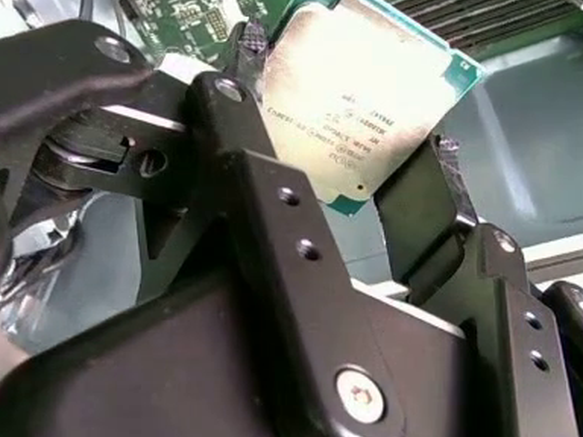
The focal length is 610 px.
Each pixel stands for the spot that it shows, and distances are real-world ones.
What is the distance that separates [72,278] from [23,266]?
0.031 metres

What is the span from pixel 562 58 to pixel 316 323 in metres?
0.290

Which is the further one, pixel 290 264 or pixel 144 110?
pixel 144 110

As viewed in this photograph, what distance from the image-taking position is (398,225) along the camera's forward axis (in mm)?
147

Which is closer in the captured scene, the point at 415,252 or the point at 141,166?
the point at 141,166

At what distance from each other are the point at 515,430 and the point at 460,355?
0.019m

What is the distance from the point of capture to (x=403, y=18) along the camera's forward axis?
0.445ft

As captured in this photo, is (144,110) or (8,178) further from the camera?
(144,110)

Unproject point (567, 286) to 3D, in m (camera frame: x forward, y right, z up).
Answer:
(0.126, 0.058, -0.014)

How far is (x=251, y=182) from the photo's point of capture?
90mm

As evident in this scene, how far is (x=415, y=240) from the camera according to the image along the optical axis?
139 mm

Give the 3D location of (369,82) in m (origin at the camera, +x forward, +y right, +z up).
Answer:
(0.142, 0.018, 0.032)

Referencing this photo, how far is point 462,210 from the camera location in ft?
0.437

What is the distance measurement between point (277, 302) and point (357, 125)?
84 mm

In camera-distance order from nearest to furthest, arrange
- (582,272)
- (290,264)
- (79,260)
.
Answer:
(290,264) → (582,272) → (79,260)

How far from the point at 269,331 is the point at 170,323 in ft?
0.038

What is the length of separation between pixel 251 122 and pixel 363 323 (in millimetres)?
49

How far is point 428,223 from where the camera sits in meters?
0.138

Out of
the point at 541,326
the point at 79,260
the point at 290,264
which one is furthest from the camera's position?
the point at 79,260

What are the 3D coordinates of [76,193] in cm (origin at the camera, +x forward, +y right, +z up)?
(10.9, -3.9, 0.4)

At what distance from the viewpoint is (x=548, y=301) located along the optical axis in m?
0.124

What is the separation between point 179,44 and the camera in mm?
318

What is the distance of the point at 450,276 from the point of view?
12.5 centimetres
